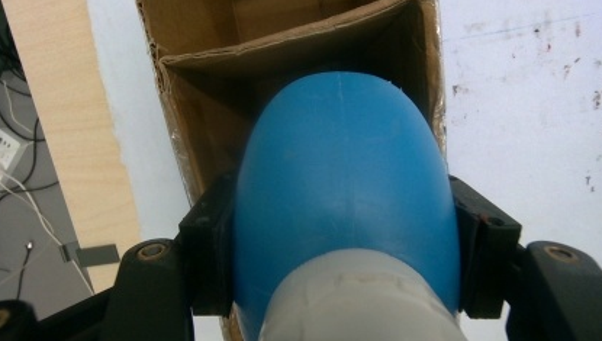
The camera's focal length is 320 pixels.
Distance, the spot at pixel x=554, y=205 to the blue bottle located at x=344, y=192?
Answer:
My estimate is 0.311 m.
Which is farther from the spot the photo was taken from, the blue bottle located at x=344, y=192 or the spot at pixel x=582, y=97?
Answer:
The spot at pixel x=582, y=97 is further.
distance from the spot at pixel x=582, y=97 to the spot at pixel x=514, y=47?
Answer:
Just about 0.075 m.
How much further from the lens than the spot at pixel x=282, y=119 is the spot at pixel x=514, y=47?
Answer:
0.176 m.
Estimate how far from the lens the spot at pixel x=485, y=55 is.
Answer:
Close to 0.261 m.
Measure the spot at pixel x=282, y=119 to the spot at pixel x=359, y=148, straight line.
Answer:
The distance is about 0.022 m.
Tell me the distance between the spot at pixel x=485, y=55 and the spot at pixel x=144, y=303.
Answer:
0.300 m
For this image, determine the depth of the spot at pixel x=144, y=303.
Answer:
The depth is 0.054 m.
